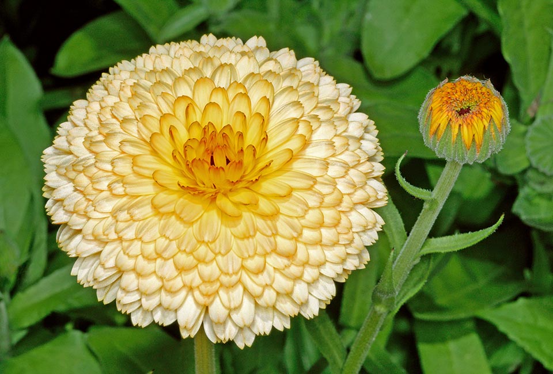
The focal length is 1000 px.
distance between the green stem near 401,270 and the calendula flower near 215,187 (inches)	1.7
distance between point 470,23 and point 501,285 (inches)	3.2
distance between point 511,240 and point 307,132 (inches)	4.5
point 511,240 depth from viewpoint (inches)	11.4
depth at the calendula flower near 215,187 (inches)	7.9
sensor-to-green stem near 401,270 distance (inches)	8.4
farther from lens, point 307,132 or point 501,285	point 501,285
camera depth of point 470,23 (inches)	12.0
